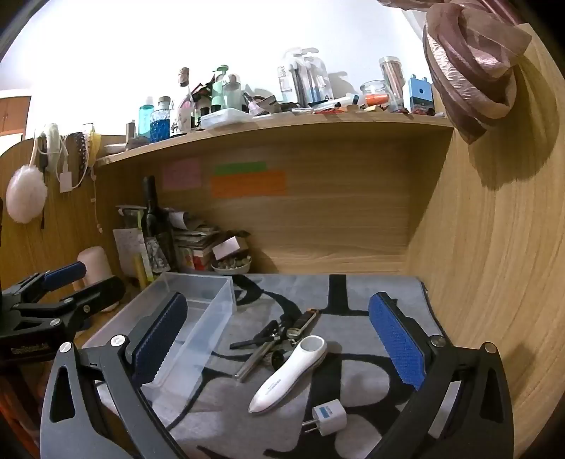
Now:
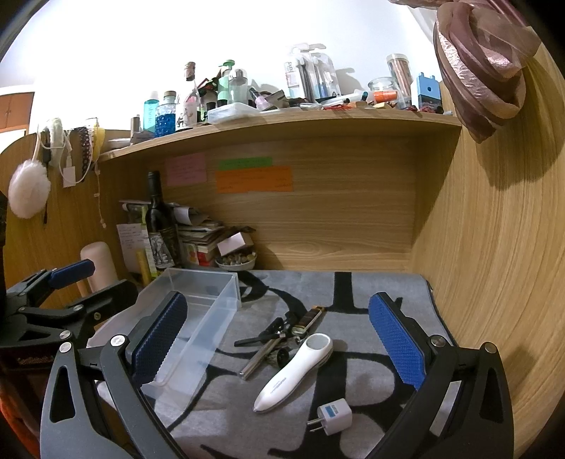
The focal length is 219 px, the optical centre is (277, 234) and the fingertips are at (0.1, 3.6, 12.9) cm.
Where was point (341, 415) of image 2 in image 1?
[335, 416]
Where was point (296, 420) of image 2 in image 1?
[290, 421]
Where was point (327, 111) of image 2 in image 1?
[318, 116]
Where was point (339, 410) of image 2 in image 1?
[333, 411]
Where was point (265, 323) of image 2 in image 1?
[260, 326]
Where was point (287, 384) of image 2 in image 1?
[282, 386]
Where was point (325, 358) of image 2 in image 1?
[320, 360]
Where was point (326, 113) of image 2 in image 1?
[317, 118]
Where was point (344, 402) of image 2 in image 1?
[338, 403]
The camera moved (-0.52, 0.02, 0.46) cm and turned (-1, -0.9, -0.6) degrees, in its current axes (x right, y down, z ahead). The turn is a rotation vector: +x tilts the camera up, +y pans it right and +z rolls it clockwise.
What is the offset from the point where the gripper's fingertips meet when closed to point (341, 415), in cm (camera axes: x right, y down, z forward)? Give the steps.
In image 1: (335, 416)
Lens distortion: too large to triangulate
Estimated depth ≈ 16.2 cm
Right of the camera ≈ 6.7 cm
Down from the camera ≈ 18.8 cm
From the fingertips = (right, down, depth) − fingertips = (6.7, 18.8, 16.2) − (0.1, 3.6, 12.9) = (6.6, 15.2, 3.3) cm
If I closed now, would that point be between the fingertips? no
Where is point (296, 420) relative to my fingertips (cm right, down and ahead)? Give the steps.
In image 1: (290, 421)
Lens distortion: too large to triangulate
Estimated depth ≈ 18.5 cm
Right of the camera ≈ 2.2 cm
Down from the camera ≈ 21.6 cm
From the fingertips = (right, down, depth) − fingertips = (2.2, 21.6, 18.5) − (0.1, 3.6, 12.9) = (2.1, 18.0, 5.6) cm
If I closed now, would that point be between the fingertips? no
